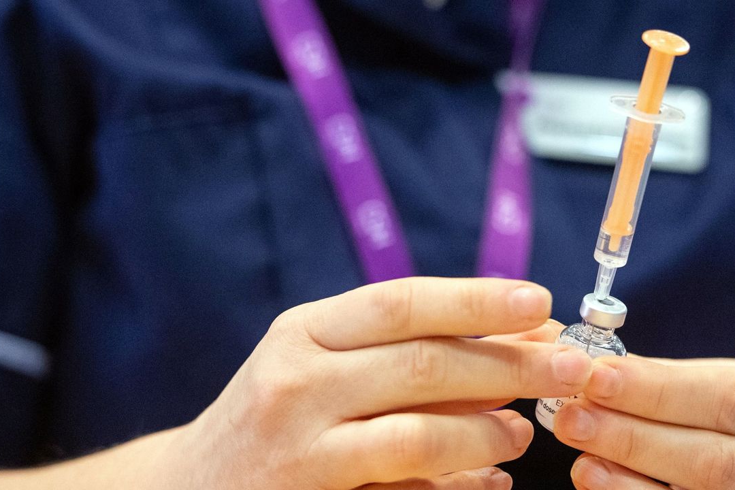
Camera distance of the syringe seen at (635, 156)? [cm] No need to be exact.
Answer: Around 34 centimetres.
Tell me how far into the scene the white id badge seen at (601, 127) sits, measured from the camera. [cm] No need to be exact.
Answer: 49 centimetres, roughly.
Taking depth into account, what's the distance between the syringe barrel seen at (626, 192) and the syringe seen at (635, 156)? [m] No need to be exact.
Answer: Close to 0.01 metres.
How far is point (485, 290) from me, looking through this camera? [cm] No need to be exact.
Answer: Close to 33 centimetres.
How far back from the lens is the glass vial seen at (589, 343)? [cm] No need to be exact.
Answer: It's roughly 35 centimetres from the lens.
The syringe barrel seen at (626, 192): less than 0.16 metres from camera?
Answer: Nope
